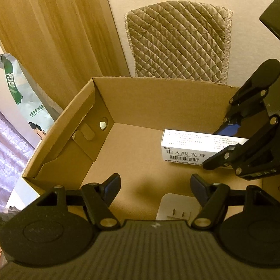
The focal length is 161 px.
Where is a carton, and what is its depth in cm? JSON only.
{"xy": [187, 151], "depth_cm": 18.6}
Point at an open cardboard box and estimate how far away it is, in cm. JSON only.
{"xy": [138, 101], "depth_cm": 27.9}
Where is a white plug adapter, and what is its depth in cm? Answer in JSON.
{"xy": [177, 208], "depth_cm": 20.4}
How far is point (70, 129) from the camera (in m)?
0.236
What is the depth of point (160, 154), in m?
0.300
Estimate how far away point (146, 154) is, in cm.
30.5
